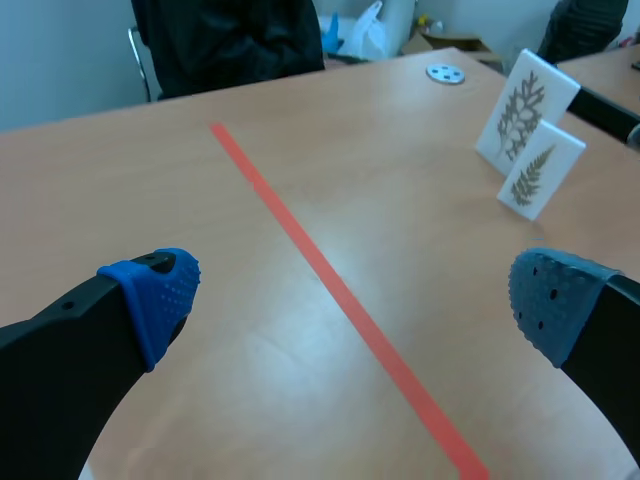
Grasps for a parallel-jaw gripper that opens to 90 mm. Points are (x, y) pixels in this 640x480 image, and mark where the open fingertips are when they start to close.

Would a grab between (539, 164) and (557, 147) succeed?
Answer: Yes

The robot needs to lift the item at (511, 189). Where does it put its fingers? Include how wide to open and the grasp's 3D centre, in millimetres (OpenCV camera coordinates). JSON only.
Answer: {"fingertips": [[519, 136], [580, 178]], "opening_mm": 85, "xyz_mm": [258, -105, 448]}

